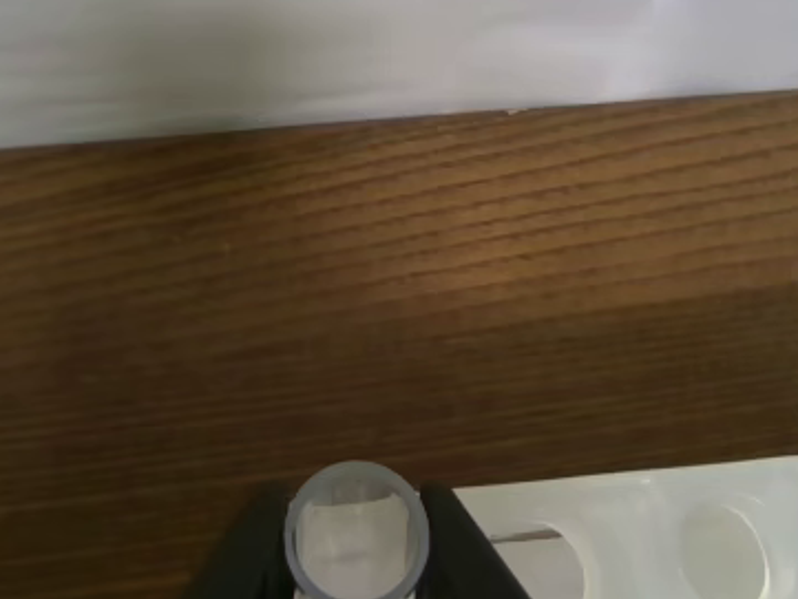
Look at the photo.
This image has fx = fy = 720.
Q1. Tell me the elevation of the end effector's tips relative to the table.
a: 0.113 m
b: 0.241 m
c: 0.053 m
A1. a

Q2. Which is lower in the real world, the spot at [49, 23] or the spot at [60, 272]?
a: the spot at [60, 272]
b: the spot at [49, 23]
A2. a

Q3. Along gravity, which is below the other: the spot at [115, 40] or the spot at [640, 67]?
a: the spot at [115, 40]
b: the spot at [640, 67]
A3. b

